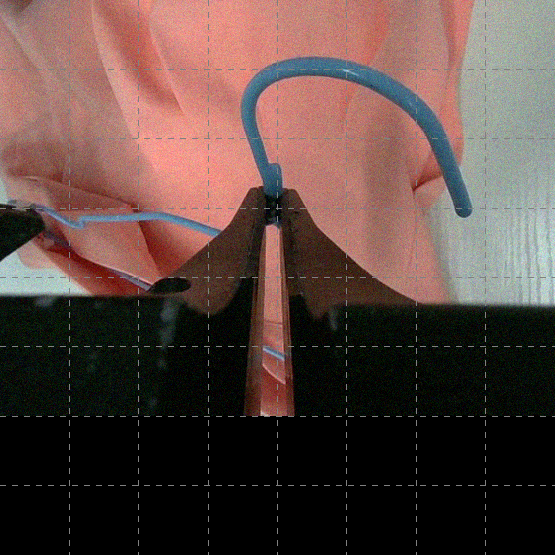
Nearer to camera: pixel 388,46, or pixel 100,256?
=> Pixel 388,46
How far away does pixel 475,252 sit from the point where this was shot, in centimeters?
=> 26.2 cm
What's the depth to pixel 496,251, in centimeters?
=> 25.8 cm
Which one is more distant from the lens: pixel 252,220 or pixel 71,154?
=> Pixel 71,154
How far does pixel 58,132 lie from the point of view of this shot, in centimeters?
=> 36.4 cm
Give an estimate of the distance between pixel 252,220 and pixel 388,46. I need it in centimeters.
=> 17.1 cm
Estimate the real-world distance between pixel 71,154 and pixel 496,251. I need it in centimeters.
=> 34.3 cm
